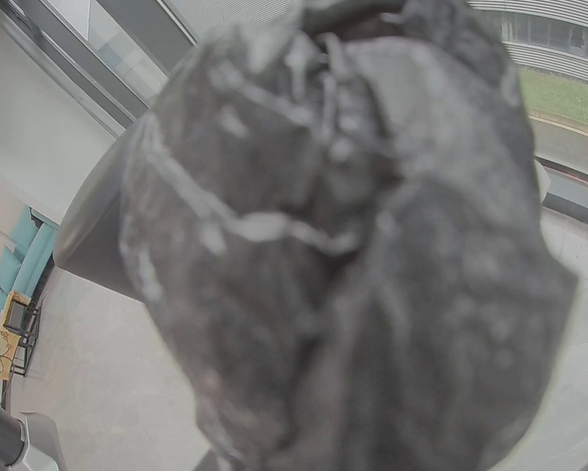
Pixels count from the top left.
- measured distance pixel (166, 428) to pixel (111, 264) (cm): 61.7
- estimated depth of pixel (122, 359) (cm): 78.7
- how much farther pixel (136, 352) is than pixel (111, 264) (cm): 50.0
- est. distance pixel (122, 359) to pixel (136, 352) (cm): 11.0
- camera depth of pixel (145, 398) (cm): 63.9
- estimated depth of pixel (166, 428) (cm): 54.7
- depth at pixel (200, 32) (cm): 67.9
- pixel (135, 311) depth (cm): 88.8
